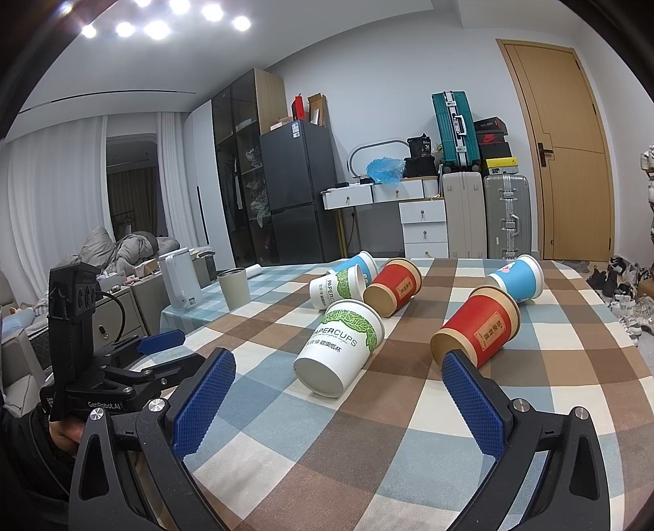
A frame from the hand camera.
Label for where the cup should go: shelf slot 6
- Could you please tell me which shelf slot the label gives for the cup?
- The label gives shelf slot 6.
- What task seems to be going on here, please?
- Grippers appear to be getting ready to pick up or arrange the paper cups on the table.
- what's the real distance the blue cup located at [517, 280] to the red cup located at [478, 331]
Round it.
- about 0.2 meters
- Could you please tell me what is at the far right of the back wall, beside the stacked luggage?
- A light brown door
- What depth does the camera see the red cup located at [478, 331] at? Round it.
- about 0.2 meters
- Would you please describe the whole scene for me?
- Several paper cups in red, blue, and white with green lie on a checkered tablecloth, with gripper jaws in the foreground. Behind the table are suitcases, a dark fridge, a white vanity with drawers and a wooden door. Pale curtains hang on the left, and shoes are piled on the right.
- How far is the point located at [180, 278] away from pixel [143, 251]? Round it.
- about 1.2 meters
